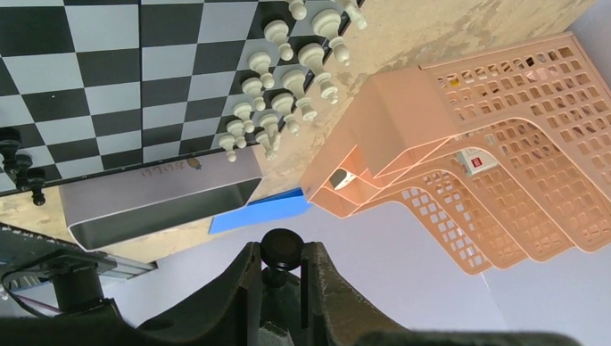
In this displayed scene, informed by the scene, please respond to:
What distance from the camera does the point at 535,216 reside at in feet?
1.939

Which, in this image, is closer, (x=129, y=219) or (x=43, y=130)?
(x=43, y=130)

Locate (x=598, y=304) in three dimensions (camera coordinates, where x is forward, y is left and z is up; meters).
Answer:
(0.617, -0.486, -0.218)

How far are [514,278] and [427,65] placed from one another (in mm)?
604

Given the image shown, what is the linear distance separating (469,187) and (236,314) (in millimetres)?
568

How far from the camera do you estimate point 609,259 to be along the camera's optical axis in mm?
572

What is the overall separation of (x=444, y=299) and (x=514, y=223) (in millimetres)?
419

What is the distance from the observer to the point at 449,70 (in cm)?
43.5

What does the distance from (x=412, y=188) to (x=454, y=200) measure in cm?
9.3

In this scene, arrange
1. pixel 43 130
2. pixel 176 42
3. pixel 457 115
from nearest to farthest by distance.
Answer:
pixel 176 42, pixel 43 130, pixel 457 115

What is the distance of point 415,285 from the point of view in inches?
36.73

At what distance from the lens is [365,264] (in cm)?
93.9

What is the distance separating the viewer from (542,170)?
1.723 ft

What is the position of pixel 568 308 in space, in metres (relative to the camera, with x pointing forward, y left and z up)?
(0.687, -0.485, -0.249)

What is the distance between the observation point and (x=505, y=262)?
2.268ft

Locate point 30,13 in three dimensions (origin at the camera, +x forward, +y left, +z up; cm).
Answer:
(17.2, 12.2, 7.1)

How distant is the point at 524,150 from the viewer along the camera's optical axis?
528 mm

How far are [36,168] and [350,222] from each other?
2.497ft

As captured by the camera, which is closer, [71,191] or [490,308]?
[71,191]

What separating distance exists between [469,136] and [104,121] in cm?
43.7

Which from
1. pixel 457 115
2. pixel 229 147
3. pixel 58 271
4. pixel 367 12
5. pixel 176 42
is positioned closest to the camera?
pixel 176 42

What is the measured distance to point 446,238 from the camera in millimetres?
732

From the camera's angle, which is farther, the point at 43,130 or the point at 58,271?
the point at 58,271
